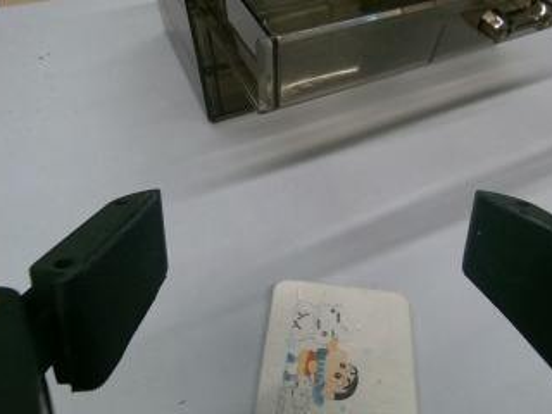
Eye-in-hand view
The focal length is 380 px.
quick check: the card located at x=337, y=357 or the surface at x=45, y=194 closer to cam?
card located at x=337, y=357
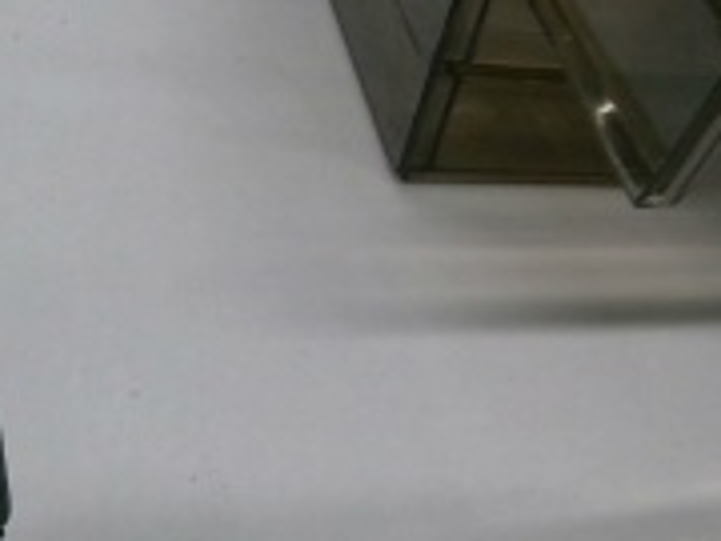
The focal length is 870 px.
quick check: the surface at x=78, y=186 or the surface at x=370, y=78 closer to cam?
surface at x=78, y=186
